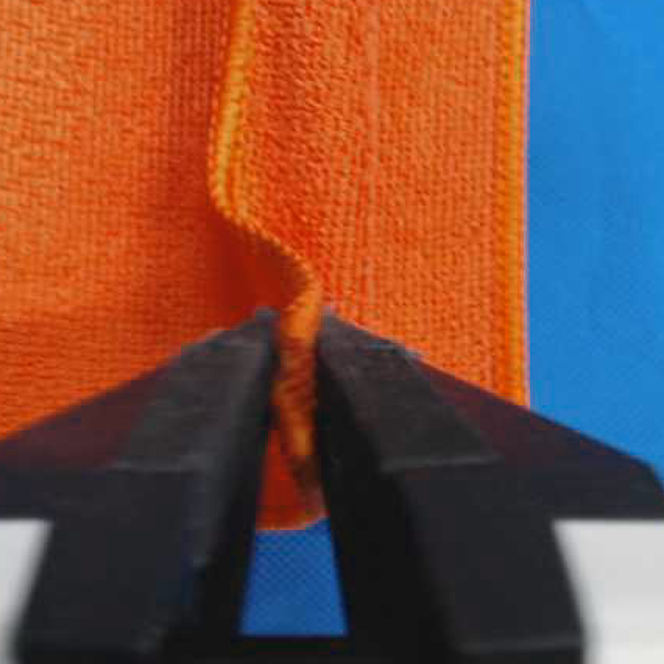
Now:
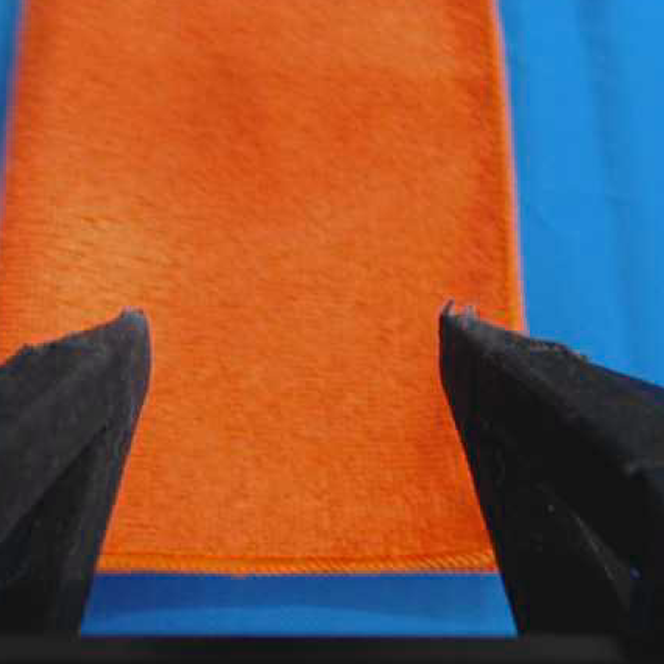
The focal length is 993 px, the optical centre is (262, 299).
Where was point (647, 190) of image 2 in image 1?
out of view
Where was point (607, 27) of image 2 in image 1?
out of view
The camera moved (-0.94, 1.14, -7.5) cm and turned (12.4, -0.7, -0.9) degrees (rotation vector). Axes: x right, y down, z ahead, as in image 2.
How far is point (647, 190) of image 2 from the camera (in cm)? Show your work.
Same point in image 1: out of view, so can't triangulate
Depth by eye ≈ 29.1 cm
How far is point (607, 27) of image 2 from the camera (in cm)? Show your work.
Same point in image 1: out of view, so can't triangulate
Depth by eye ≈ 31.1 cm
